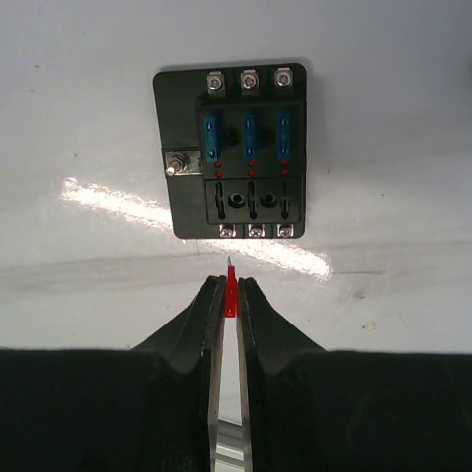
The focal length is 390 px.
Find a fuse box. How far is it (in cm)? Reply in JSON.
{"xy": [233, 153], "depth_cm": 17.3}
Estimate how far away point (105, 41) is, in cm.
17.8
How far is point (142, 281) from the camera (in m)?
0.23
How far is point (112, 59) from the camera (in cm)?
18.1
